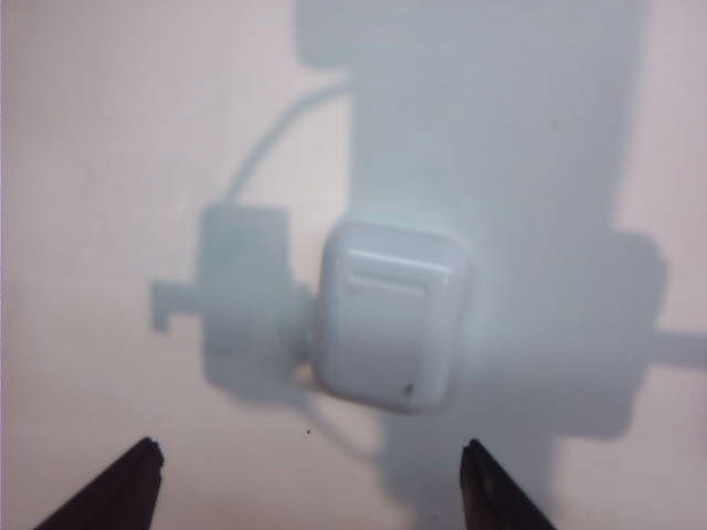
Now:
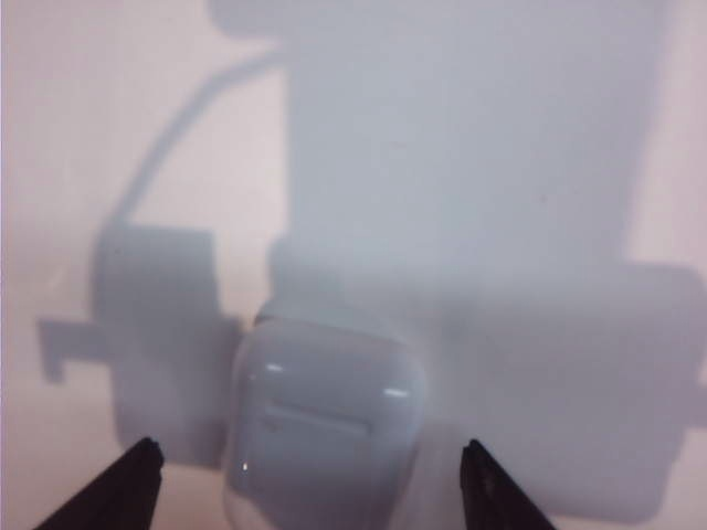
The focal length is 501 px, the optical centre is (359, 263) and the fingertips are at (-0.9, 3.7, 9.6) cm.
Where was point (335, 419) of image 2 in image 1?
[400, 285]
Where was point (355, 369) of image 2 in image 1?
[414, 250]
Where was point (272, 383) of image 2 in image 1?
[353, 259]
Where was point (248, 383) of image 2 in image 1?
[334, 262]
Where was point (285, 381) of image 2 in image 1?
[362, 257]
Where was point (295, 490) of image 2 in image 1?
[370, 343]
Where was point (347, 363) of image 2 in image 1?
[408, 246]
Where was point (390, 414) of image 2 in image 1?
[441, 282]
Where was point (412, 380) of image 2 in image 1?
[457, 263]
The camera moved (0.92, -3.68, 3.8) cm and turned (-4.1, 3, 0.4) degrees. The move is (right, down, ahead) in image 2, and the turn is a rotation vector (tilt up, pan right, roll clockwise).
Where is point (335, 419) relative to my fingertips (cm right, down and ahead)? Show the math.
Match in image 1: (400, 285)
Lens distortion: small
Without the rotation = (400, 285) rotated by (4.1, -3, -0.4) degrees = (374, 249)
Shift in y = 249 - 419 = -170 px
Pixels from centre = 249 - 263 = -14 px
Depth = (focal length · move down - pixels from centre · move ahead) / shift = (501 · (-3.68) - (-14) · 3.8) / (-170) = (-1843.68 - (-53.2)) / (-170) = -1790.48 / (-170) = 10.5 cm
Right of the camera = (x - centre x) · depth / focal length = (335 - 359) · 10.5 / 501 = -0.5 cm
Down from the camera = (y - centre y) · depth / focal length = (419 - 263) · 10.5 / 501 = 3.3 cm
Offset = (right, down, depth) - fingertips = (-0.5, 3.3, 10.5) - (-0.9, 3.7, 9.6) = (0.4, -0.4, 0.9) cm
Would closing now pinch that exact spot? maybe
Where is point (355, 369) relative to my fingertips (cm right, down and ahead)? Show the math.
Match in image 1: (414, 250)
Lens distortion: small
Without the rotation = (414, 250) rotated by (4.1, -3, -0.4) degrees = (388, 214)
Shift in y = 214 - 369 = -155 px
Pixels from centre = 214 - 263 = -49 px
Depth = (focal length · move down - pixels from centre · move ahead) / shift = (501 · (-3.68) - (-49) · 3.8) / (-155) = (-1843.68 - (-186.2)) / (-155) = -1657.48 / (-155) = 10.7 cm
Right of the camera = (x - centre x) · depth / focal length = (355 - 359) · 10.7 / 501 = -0.1 cm
Down from the camera = (y - centre y) · depth / focal length = (369 - 263) · 10.7 / 501 = 2.3 cm
Offset = (right, down, depth) - fingertips = (-0.1, 2.3, 10.7) - (-0.9, 3.7, 9.6) = (0.8, -1.4, 1.1) cm
Would closing now pinch that exact spot? no
